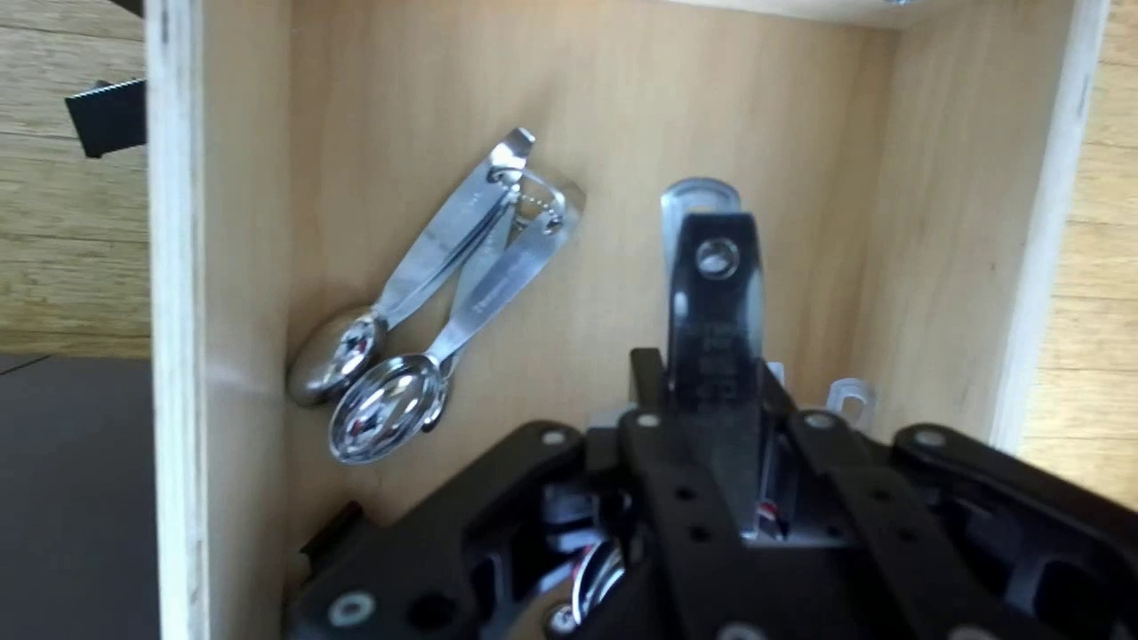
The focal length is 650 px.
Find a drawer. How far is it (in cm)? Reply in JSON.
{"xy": [883, 116], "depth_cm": 28.1}
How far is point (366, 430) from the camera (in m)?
0.253
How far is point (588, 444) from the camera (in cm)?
12.7
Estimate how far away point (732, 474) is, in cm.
14.1
